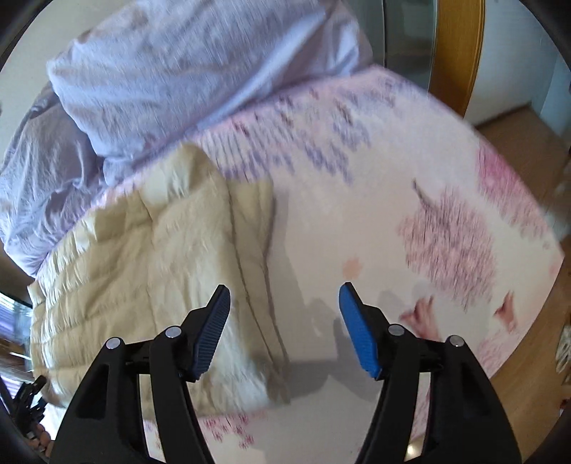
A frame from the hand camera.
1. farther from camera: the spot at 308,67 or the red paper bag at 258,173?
I don't see the red paper bag anywhere in the frame.
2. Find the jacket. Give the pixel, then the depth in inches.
143,278, 7.7 inches
